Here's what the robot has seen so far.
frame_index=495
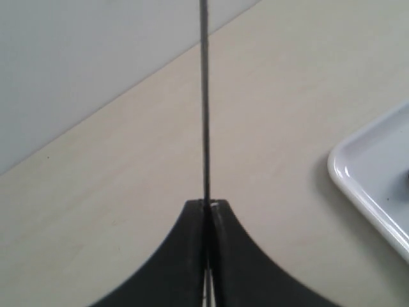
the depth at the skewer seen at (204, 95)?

390 mm

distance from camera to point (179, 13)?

411 mm

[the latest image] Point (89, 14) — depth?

346 mm

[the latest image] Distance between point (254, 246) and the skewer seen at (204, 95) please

317 mm

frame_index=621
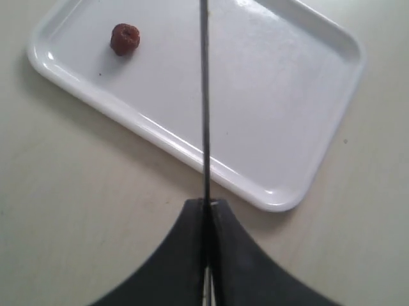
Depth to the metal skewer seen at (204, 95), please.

274 mm

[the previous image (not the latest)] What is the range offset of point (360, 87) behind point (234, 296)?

286 mm

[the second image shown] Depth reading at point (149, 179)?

255 mm

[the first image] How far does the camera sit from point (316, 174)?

308 mm

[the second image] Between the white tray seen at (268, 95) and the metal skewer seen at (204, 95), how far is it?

60 mm

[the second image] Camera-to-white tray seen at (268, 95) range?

286 mm

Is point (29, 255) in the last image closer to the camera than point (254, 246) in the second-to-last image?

no

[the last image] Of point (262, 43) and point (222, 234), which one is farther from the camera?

point (262, 43)

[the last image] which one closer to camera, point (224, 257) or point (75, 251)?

point (224, 257)

